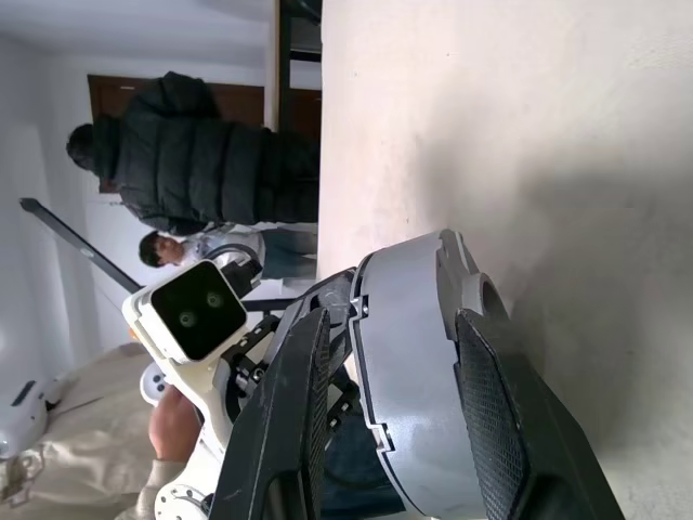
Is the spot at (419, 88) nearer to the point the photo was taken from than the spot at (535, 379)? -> no
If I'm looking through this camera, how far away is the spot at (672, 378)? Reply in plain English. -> That's 11.2 centimeters.
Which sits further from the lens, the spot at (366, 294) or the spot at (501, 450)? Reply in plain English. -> The spot at (366, 294) sits farther back.
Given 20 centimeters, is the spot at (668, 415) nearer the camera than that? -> yes
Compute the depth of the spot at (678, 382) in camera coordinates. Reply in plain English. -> The depth is 11.0 centimeters.
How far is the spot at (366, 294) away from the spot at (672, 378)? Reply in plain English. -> Looks like 8.4 centimeters.
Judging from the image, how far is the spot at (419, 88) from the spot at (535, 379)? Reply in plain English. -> Looks like 24.4 centimeters.
